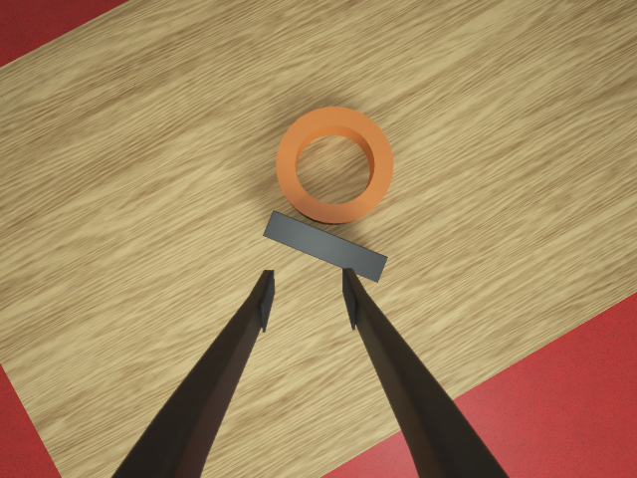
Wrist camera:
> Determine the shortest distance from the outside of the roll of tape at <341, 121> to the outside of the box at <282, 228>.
0.3 in
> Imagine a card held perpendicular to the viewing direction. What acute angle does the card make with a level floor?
2 degrees
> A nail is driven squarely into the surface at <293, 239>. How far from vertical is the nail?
0 degrees
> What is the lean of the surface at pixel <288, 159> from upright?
90 degrees
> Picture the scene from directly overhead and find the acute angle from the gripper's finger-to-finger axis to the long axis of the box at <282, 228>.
23 degrees
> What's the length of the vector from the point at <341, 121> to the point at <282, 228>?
4.8 in
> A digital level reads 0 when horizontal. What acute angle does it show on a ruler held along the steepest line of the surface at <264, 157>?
0 degrees
